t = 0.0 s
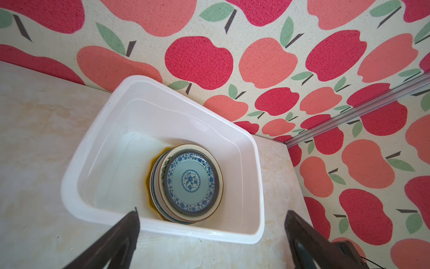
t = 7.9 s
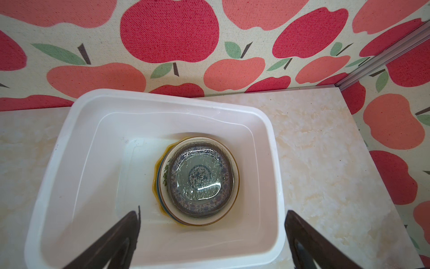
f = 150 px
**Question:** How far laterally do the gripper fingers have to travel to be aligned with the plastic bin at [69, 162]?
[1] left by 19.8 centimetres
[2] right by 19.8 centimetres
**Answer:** [1]

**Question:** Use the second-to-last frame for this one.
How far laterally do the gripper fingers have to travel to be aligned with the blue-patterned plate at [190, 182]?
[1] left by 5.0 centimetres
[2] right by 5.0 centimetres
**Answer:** [1]

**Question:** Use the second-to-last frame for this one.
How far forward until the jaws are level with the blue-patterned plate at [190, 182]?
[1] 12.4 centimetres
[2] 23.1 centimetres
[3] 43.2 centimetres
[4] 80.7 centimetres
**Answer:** [2]

